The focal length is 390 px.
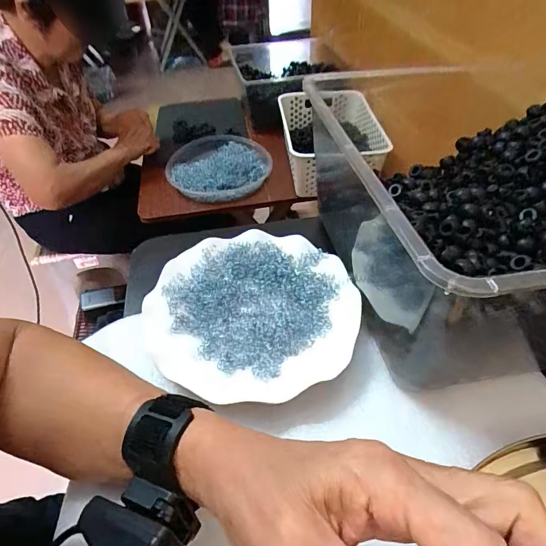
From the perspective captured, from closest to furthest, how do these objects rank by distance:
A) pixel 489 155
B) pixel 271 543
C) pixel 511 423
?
pixel 271 543, pixel 511 423, pixel 489 155

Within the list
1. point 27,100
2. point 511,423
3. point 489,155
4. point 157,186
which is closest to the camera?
point 511,423

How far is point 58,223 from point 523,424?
1076mm

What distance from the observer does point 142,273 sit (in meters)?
1.158

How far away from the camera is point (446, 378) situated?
1.002ft

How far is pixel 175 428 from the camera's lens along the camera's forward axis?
0.205m

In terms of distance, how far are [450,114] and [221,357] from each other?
1.238m

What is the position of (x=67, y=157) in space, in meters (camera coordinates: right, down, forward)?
(-0.486, -0.274, 0.913)

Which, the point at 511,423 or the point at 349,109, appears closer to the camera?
the point at 511,423

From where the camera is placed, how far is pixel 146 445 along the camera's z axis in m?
0.209

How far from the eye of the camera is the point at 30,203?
94.2cm

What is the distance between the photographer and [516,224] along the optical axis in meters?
0.342

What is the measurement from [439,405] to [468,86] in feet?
3.789

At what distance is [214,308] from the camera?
1.143 feet

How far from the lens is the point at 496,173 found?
0.379 meters

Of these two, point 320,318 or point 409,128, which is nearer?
point 320,318

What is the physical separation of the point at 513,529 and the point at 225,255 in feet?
0.993

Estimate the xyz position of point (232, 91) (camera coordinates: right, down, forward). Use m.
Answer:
(-0.254, -1.146, 2.444)

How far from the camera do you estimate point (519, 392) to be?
0.300 m

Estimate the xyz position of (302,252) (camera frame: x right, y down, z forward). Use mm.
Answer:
(29, -20, 384)

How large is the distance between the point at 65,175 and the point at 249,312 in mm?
641

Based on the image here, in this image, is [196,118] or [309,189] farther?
[196,118]

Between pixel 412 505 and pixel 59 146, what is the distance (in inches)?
39.57
